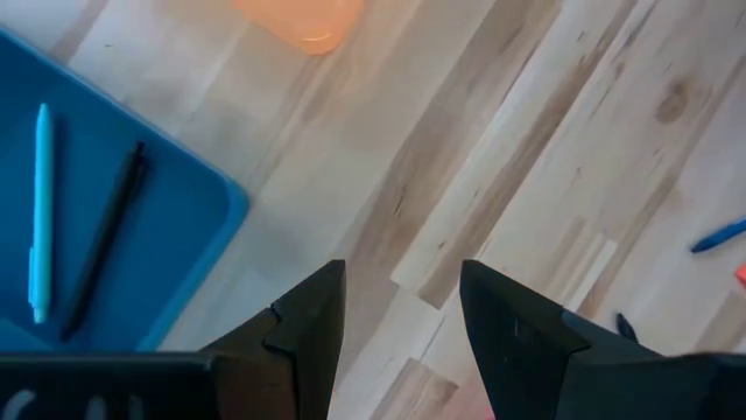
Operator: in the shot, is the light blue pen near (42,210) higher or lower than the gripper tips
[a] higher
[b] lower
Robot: a
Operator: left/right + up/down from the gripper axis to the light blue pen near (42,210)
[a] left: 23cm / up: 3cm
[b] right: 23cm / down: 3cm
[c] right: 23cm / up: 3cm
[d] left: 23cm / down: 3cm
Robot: d
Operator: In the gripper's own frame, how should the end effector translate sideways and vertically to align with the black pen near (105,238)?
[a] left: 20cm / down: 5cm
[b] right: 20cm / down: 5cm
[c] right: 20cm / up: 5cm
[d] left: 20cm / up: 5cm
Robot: a
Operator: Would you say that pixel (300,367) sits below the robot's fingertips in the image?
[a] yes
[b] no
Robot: a
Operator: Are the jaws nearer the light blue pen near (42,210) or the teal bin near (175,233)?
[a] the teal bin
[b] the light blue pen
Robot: a
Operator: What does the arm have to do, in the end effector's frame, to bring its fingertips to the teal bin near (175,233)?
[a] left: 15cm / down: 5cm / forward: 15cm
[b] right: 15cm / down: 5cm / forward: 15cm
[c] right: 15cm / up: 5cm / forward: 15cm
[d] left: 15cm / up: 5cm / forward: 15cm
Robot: a
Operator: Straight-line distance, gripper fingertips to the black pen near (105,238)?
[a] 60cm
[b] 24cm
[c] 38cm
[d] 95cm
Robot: b
